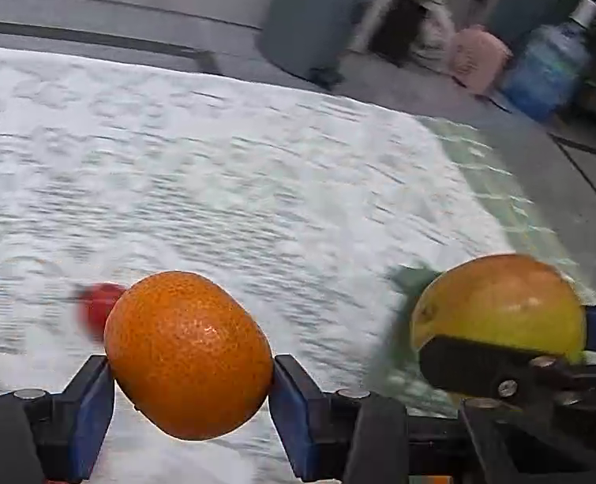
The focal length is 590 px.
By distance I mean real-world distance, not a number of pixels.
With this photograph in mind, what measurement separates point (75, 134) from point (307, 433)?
368mm

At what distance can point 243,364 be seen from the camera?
13.7 cm

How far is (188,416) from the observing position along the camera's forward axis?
132 mm

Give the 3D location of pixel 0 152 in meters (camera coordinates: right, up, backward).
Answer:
(-0.203, 0.062, -0.365)

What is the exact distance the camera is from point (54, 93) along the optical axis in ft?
1.43

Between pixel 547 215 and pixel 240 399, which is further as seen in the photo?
pixel 547 215

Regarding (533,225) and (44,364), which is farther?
(533,225)

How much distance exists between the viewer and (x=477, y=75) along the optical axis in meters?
2.17

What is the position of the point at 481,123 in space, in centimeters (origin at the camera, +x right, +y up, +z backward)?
(66.9, 41.6, -202.7)

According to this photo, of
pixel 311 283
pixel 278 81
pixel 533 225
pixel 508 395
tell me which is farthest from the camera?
pixel 278 81

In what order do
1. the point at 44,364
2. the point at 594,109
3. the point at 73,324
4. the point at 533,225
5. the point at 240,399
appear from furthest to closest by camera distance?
1. the point at 594,109
2. the point at 533,225
3. the point at 73,324
4. the point at 44,364
5. the point at 240,399

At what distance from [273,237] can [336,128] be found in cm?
20.4

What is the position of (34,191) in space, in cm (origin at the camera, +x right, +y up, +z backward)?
(-17.1, 3.3, -35.6)

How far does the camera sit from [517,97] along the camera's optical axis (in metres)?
2.37

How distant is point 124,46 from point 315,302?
3.796 ft

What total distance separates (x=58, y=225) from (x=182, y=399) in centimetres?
25.3

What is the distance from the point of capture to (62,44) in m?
1.24

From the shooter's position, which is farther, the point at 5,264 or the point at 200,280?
the point at 5,264

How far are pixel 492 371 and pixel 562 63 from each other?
2436mm

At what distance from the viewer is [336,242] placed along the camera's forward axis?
46.4 centimetres

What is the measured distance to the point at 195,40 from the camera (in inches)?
59.53

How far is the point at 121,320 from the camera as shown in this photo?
13.9cm

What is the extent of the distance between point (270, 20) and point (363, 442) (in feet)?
5.39
